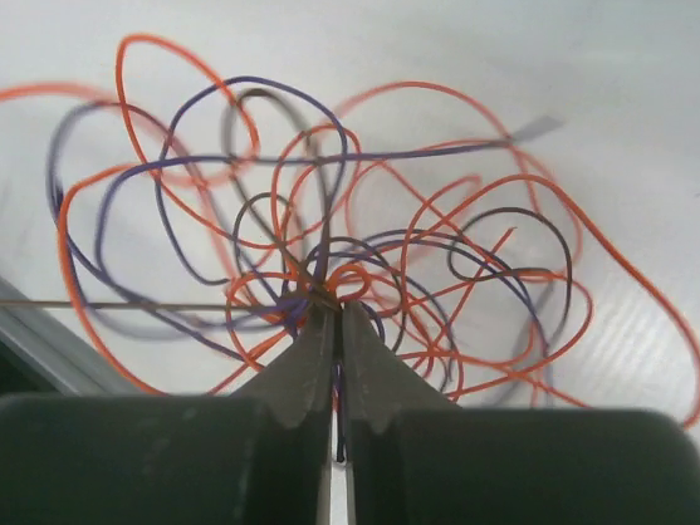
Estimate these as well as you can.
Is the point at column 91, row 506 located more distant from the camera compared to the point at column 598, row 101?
no
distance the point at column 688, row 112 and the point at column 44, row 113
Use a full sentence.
The 3D distance between the point at column 688, row 112 and the point at column 44, row 113 comes to 43.8 centimeters.
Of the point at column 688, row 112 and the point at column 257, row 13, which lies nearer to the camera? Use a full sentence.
In this photo, of the point at column 688, row 112 and the point at column 257, row 13, the one closer to the camera is the point at column 688, row 112.
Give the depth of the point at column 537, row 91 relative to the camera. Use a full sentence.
The estimated depth of the point at column 537, row 91 from the camera is 26.7 centimeters.
